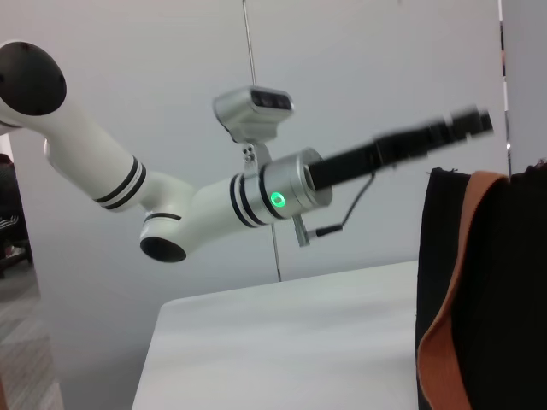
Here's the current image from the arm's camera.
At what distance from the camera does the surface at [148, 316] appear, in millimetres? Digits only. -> 885
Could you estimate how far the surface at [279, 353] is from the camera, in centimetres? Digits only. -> 65
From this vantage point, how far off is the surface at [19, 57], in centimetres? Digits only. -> 44
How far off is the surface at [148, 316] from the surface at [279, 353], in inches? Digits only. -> 13
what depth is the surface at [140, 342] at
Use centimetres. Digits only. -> 89
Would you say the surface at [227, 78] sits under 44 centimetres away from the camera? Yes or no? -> No
